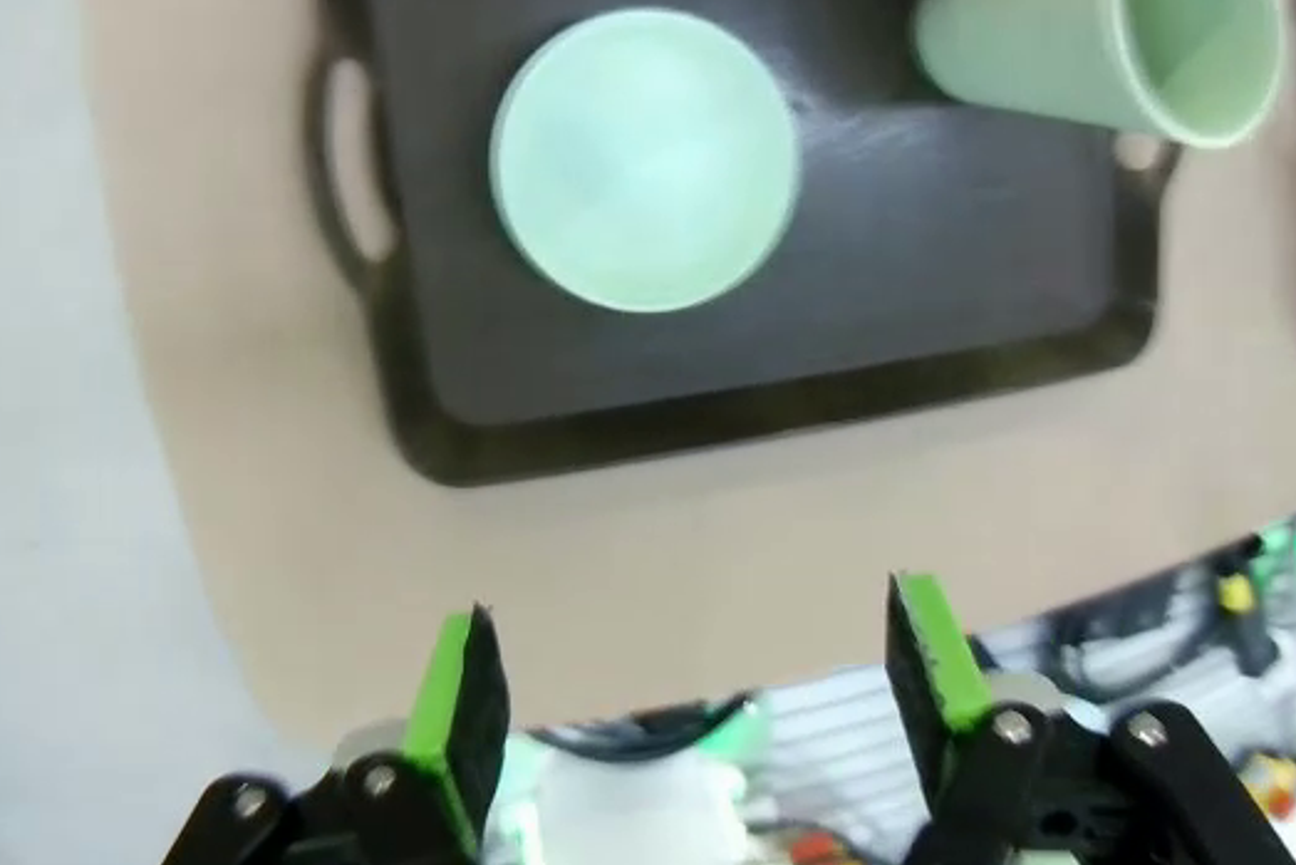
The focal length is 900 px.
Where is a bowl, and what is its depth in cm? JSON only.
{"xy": [645, 157], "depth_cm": 36.0}
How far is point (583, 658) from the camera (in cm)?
45.2
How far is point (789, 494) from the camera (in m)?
0.466
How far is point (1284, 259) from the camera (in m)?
0.538
